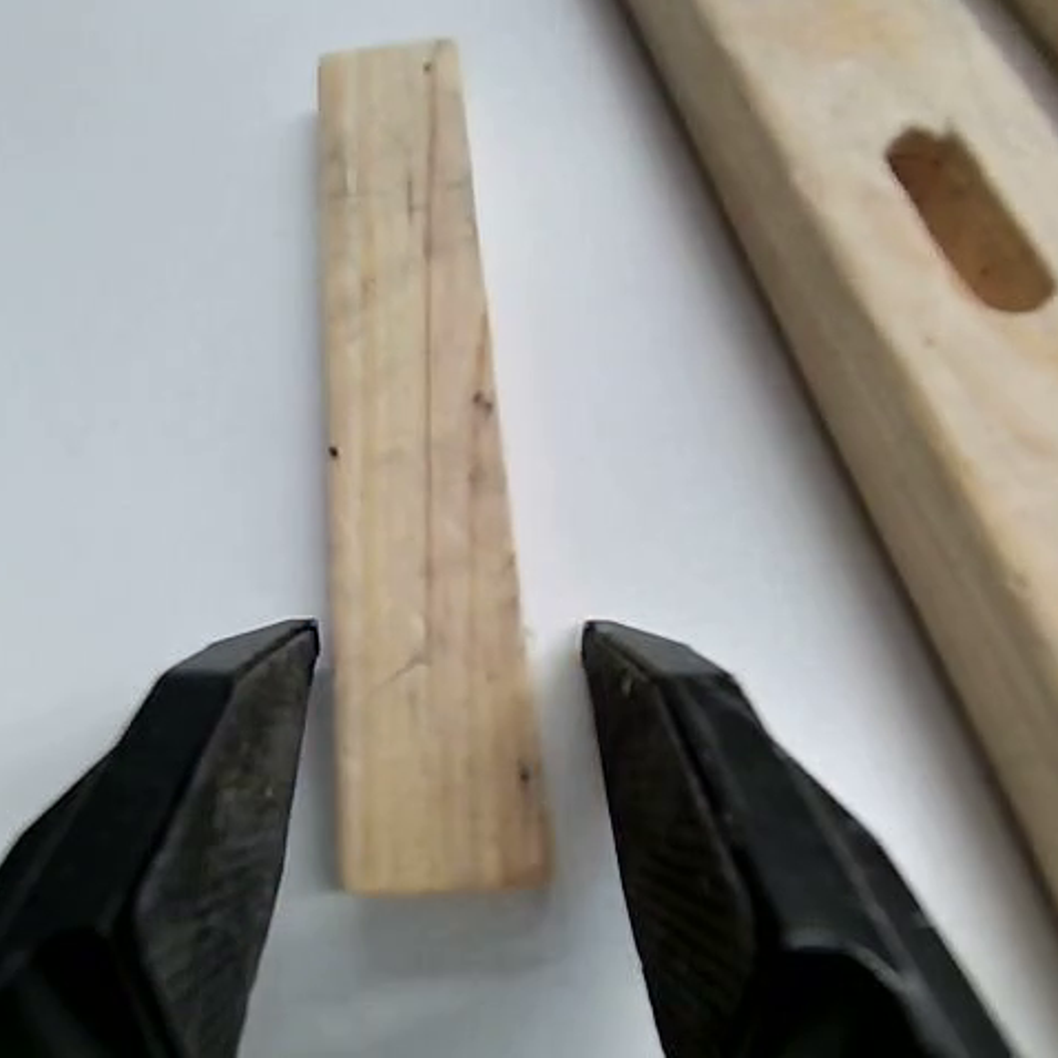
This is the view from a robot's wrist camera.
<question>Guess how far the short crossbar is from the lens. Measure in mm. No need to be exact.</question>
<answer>Around 103 mm.</answer>
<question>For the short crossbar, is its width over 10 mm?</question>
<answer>yes</answer>
